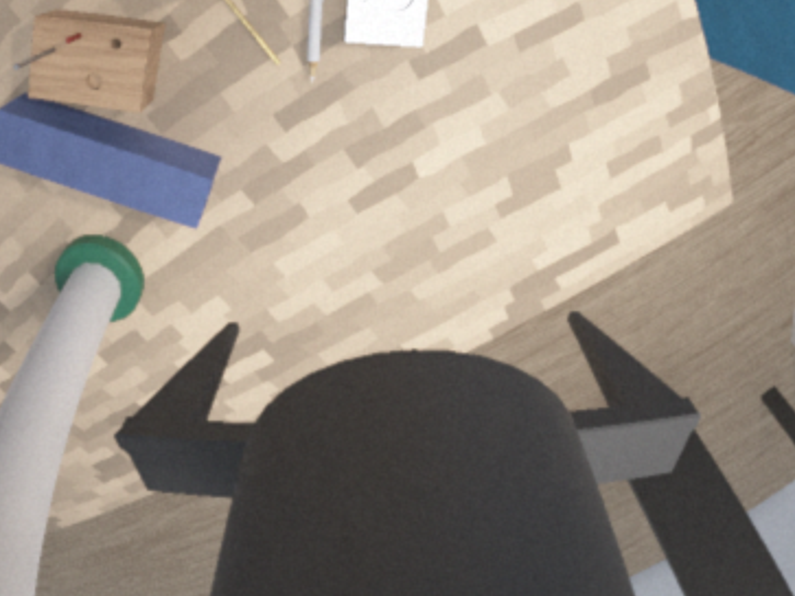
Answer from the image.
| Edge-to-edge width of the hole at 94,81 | 1.3 centimeters |
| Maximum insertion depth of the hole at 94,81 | 0.7 centimeters |
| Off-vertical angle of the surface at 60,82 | 90 degrees |
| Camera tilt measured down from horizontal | 52 degrees |
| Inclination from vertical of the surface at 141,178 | 90 degrees |
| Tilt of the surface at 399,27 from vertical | 88 degrees |
